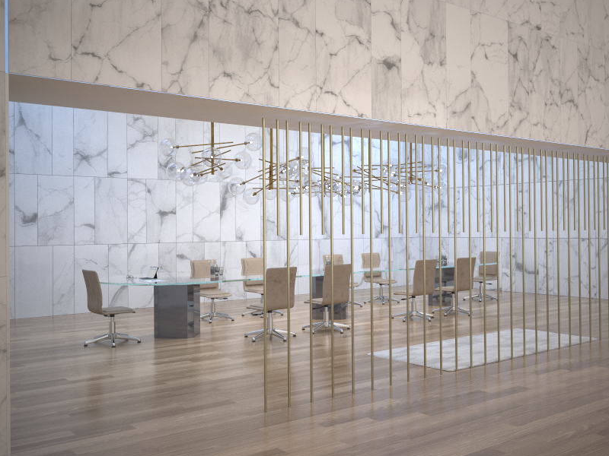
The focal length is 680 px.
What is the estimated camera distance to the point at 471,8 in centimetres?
683

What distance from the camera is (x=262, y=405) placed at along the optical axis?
5851mm

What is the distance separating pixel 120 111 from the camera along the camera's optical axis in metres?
5.60

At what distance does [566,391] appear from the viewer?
20.2ft

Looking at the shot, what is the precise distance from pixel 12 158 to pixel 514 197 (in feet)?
34.4

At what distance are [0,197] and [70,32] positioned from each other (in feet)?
3.81

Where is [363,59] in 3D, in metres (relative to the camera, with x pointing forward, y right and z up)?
(5.94, 0.52, 1.49)

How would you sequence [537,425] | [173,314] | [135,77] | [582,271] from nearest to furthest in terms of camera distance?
[135,77] → [537,425] → [173,314] → [582,271]

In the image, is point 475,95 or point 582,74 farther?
point 582,74

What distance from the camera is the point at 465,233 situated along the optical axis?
54.3 feet

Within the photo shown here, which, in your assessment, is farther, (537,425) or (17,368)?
(17,368)

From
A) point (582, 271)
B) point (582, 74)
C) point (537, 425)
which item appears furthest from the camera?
point (582, 271)

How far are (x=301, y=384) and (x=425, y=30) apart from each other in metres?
3.63

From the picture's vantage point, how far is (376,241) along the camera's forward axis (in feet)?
55.3

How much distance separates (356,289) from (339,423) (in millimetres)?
11226

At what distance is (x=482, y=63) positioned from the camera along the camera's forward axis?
22.7 ft

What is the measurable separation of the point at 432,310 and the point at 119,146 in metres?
6.58

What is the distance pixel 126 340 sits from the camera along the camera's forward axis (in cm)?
943

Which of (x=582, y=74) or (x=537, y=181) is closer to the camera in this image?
(x=582, y=74)

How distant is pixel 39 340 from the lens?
9.47 m

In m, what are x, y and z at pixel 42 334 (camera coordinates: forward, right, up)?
(10.02, -3.81, -1.56)

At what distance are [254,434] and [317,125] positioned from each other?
289cm

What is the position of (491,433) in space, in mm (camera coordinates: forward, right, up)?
(4935, 1378, -1518)
